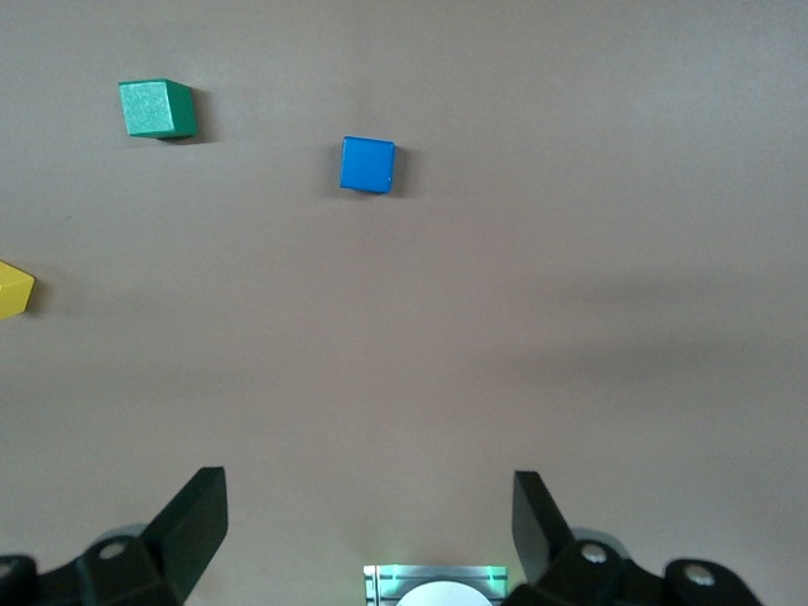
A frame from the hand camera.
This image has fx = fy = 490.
From the camera, how far is the blue cube?
Answer:
roughly 48.3 cm
From this photo, how wide is the blue cube?
Answer:
roughly 5.2 cm
